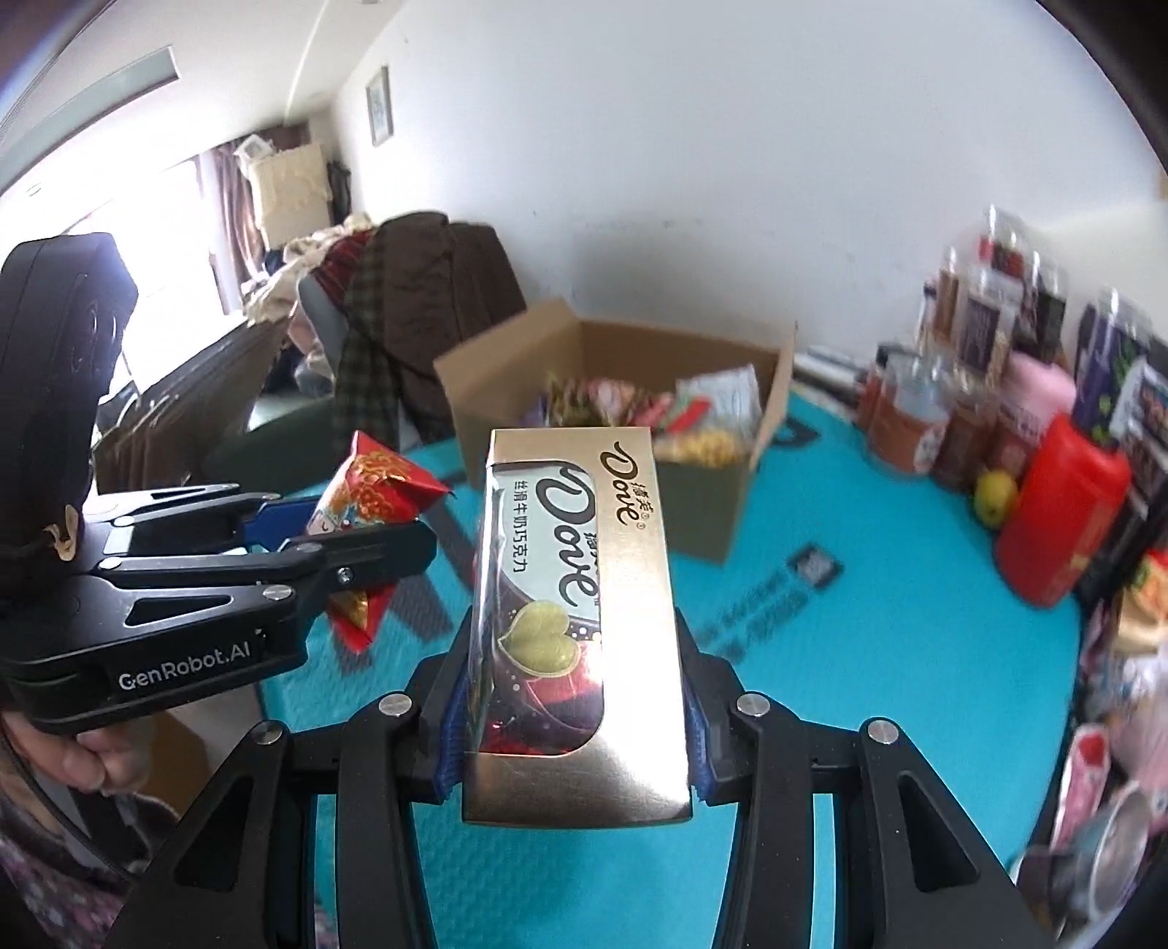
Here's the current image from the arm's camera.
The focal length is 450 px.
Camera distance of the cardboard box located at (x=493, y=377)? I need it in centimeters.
38.6 cm
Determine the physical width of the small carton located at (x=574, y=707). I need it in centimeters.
4.2 cm
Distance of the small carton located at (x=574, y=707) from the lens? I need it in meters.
0.078 m
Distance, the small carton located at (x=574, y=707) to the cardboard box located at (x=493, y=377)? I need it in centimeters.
34.9 cm
